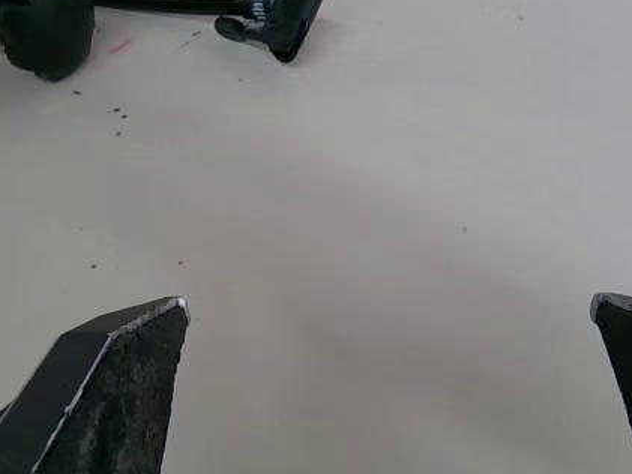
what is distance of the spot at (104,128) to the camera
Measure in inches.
About 9.2 inches
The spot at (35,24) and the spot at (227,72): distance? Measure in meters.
About 0.074 meters
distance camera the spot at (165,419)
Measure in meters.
About 0.089 meters
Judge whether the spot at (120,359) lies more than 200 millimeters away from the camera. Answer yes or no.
No
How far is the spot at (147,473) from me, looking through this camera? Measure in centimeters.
About 8.0 centimeters
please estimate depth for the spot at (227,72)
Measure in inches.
About 9.9 inches
